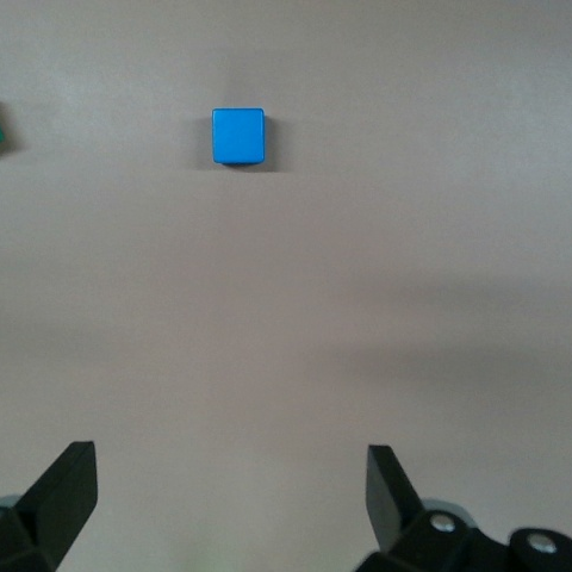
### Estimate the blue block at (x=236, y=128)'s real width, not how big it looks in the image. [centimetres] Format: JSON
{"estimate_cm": 5.0}

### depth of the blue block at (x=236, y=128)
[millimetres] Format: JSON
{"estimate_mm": 436}

